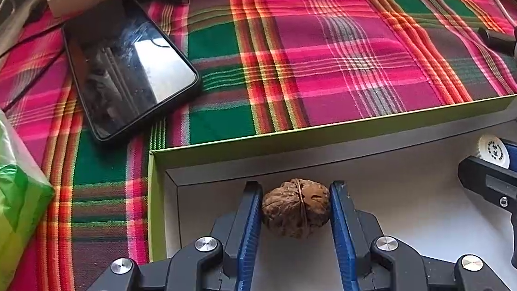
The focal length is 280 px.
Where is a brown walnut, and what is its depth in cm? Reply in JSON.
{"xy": [295, 209], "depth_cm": 9.8}
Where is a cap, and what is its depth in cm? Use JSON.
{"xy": [491, 148], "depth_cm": 13.3}
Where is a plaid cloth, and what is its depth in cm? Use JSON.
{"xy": [341, 25], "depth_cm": 21.1}
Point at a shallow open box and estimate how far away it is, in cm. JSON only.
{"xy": [341, 126], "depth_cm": 11.6}
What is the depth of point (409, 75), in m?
0.188
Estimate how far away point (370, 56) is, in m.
0.196
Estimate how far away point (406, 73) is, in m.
0.189
